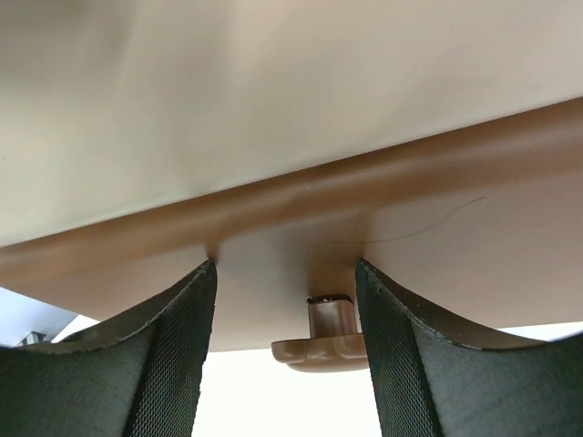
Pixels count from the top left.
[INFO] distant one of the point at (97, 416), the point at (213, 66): the point at (213, 66)
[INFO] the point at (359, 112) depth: 4 inches
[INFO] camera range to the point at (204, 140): 4 inches
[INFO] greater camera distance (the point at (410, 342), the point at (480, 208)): the point at (480, 208)
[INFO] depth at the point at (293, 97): 4 inches
